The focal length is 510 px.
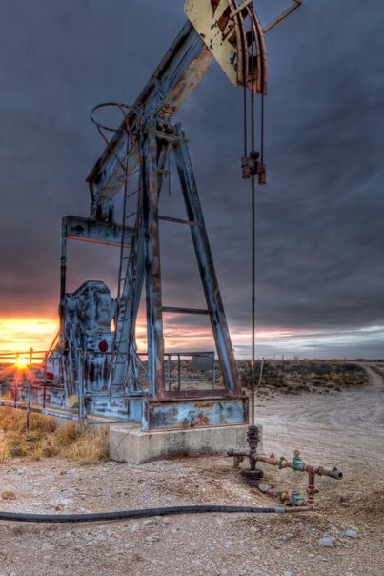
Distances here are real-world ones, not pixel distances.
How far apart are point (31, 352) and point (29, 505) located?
6.14 metres

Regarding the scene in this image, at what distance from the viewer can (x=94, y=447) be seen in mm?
7099

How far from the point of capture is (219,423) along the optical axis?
7362mm

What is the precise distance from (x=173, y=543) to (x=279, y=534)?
89 cm

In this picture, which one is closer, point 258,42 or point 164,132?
point 258,42

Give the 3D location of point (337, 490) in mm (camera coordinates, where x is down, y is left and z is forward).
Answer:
(2314, -1667, 5842)

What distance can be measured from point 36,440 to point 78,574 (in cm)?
561

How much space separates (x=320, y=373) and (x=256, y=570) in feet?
119

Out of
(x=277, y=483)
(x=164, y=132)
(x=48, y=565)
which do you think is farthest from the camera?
(x=164, y=132)

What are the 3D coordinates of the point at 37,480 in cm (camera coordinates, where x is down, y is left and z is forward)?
(227, 182, 606)

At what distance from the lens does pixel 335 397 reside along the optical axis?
2103cm

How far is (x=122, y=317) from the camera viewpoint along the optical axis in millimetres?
8953

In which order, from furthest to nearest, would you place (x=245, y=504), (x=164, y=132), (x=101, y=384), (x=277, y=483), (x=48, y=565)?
(x=101, y=384), (x=164, y=132), (x=277, y=483), (x=245, y=504), (x=48, y=565)

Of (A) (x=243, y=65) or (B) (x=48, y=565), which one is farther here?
(A) (x=243, y=65)

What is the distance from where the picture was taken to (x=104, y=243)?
1132cm

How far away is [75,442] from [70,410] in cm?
204

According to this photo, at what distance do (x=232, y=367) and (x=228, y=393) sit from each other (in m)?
0.43

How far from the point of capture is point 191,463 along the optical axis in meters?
6.43

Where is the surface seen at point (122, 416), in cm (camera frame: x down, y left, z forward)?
(211, 114, 841)

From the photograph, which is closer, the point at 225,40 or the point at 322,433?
the point at 225,40

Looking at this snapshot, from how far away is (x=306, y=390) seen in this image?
23.8 metres

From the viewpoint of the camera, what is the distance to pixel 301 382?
1086 inches

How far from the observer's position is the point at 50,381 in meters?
11.0
